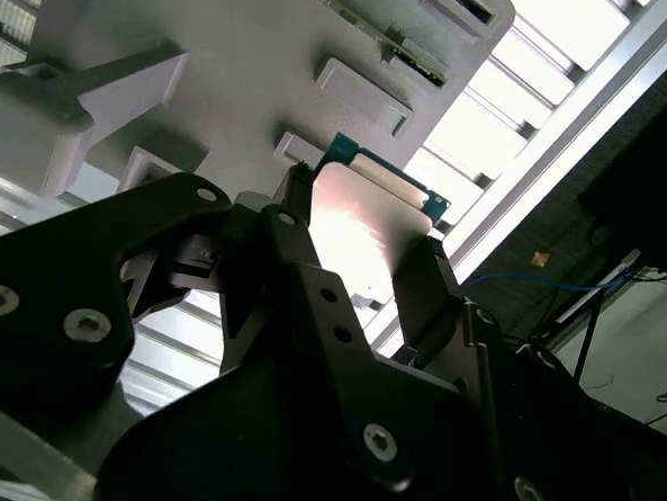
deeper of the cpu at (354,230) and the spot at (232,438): The cpu at (354,230).
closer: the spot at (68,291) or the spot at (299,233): The spot at (68,291).
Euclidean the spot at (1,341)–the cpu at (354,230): 11.2cm.
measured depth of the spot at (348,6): 23.2cm.
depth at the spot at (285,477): 6.0cm.
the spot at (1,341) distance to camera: 5.7cm.
